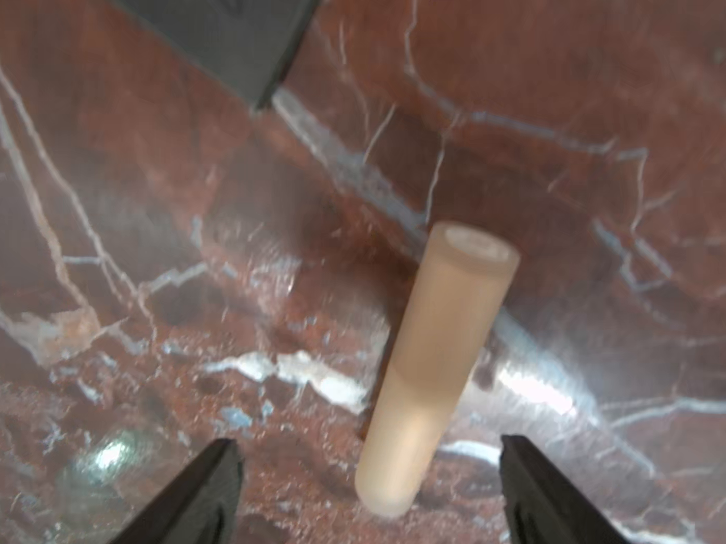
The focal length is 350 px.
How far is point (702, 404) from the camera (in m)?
0.100
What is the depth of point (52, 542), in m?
0.169
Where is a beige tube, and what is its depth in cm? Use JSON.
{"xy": [469, 264], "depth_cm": 7.5}
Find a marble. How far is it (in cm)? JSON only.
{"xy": [143, 255], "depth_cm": 10.5}
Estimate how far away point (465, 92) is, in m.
0.079
